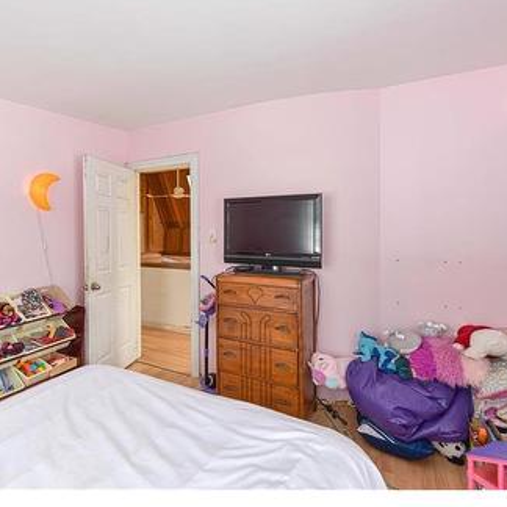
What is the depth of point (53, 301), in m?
2.683
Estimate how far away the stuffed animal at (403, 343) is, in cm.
217.8
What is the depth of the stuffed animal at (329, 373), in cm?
228.5
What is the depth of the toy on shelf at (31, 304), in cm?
252.1
